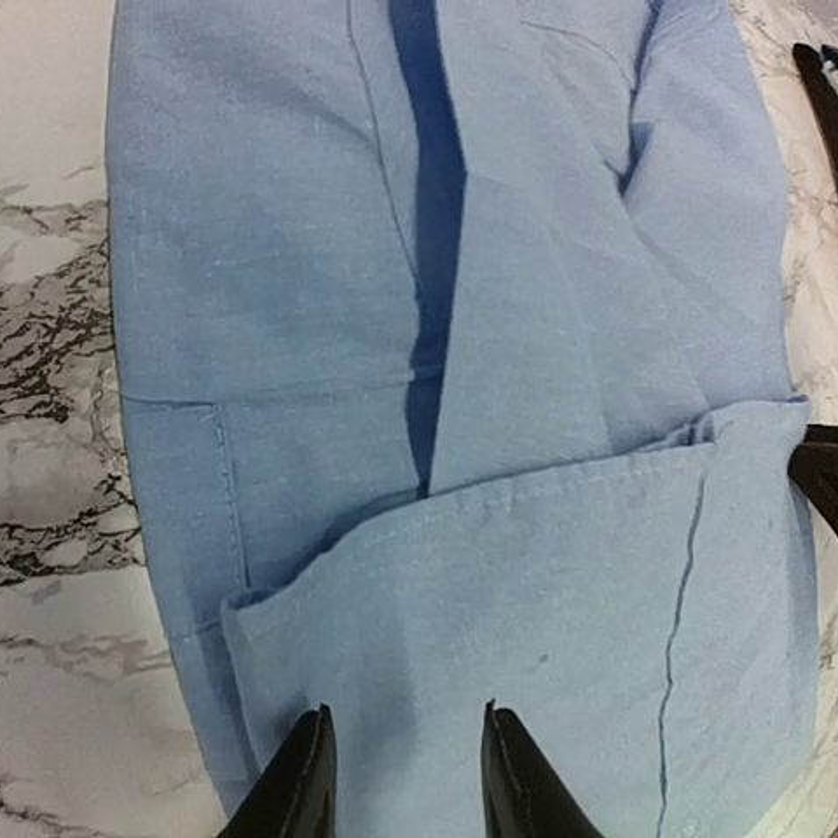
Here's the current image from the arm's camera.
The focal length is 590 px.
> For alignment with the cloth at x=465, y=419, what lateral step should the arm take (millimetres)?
right: 14 millimetres
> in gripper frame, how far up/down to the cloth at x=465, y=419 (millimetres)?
up: 31 millimetres
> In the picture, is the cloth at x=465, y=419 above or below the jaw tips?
above
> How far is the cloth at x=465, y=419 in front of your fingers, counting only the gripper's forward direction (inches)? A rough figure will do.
3 inches
